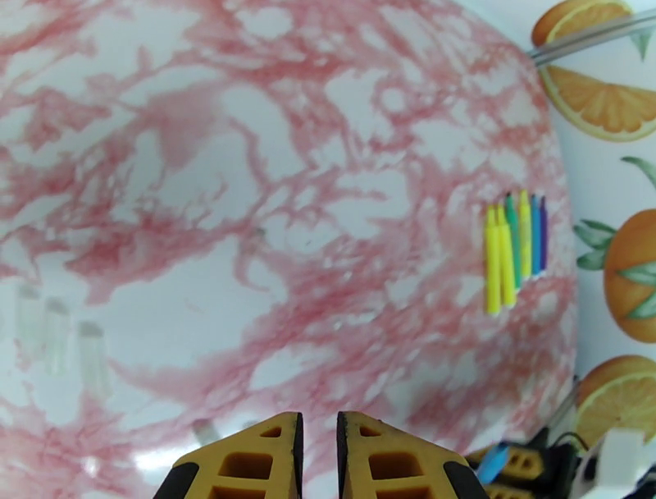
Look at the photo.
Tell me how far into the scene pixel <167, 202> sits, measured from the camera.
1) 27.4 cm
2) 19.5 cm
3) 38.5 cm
2) 19.5 cm
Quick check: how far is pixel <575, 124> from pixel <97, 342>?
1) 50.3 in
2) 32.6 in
2) 32.6 in
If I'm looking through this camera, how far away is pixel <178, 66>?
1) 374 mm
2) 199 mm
2) 199 mm
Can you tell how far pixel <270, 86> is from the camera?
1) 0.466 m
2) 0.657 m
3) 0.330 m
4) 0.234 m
4) 0.234 m
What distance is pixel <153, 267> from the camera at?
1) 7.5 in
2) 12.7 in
1) 7.5 in
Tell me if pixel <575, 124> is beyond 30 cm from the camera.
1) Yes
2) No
1) Yes
